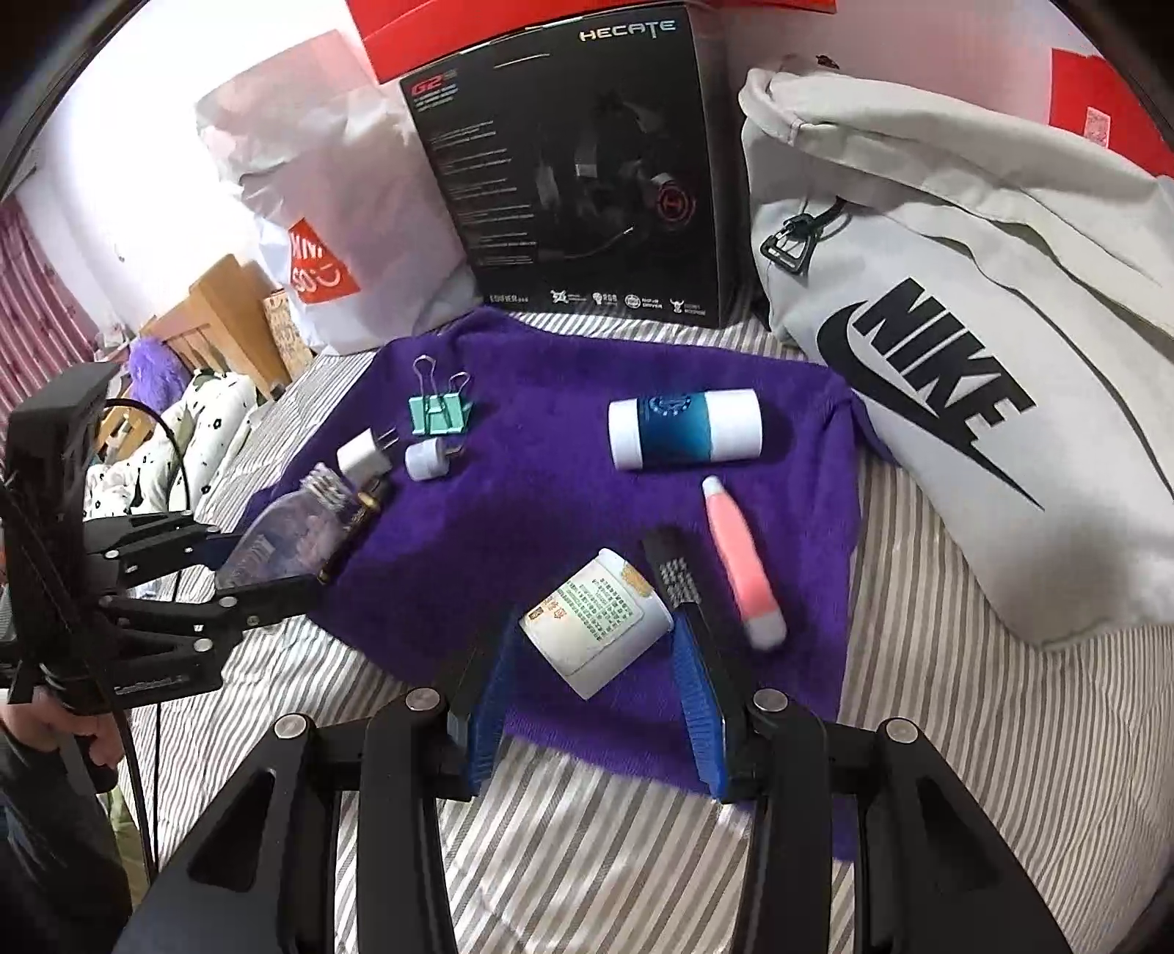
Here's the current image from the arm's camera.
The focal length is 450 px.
Plotting raw top-origin pixel (x, y) centers on a standard y-up chart, which point sits nearer the chart's top, the blue-and-white cylinder @ (682, 437) or the small white jar @ (598, 631)?
The small white jar.
If a scanner read the photo column by column starting from the right, which would it reach first: the black stick @ (675, 572) or the mint binder clip @ (438, 414)?
The black stick.
Suppose the mint binder clip @ (438, 414) is centered in the frame; which way should the camera turn to center the black stick @ (675, 572) instead, left or right?
Right.
If the photo were rotated 90 degrees clockwise, which would be further right: the pink tube @ (741, 565) or the mint binder clip @ (438, 414)?
The mint binder clip.
To remove the part of the grey Nike bag @ (976, 381) from the shot by discarding one half, left or right, which half goes?
Right.
